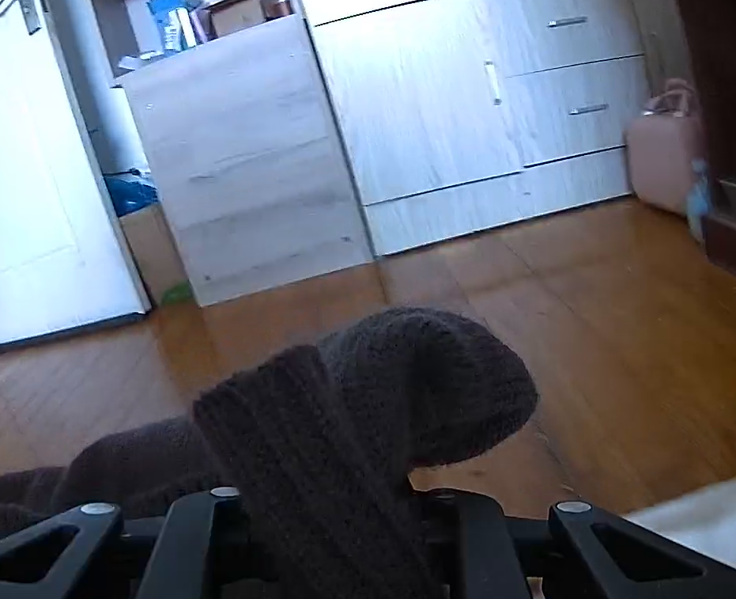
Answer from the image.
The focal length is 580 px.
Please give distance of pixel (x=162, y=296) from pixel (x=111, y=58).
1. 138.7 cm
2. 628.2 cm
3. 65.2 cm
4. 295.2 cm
3.
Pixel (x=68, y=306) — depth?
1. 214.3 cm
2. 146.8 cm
2.
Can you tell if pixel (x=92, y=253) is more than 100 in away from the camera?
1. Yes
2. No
2.
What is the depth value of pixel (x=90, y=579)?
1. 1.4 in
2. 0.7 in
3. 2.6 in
3.
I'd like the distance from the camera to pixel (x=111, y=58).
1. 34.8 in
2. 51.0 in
2.
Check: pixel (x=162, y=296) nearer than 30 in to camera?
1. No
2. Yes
1.
